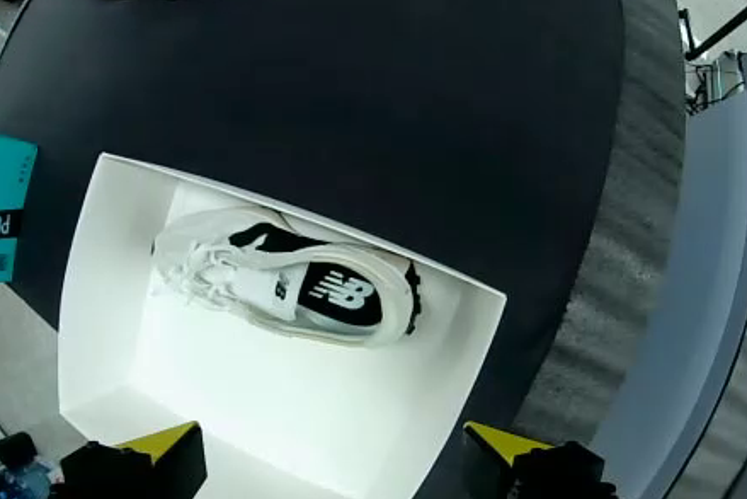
To grasp the shoe at x=237, y=259, what opening width is needed? (Unit: mm) Number only. -> 87
Give me the range from the camera to the shoe at x=237, y=259. (Unit: mm) Number only. -> 316
From this vantage point, how far off is the white box at x=324, y=433? (Unit: mm) Number only. -> 401
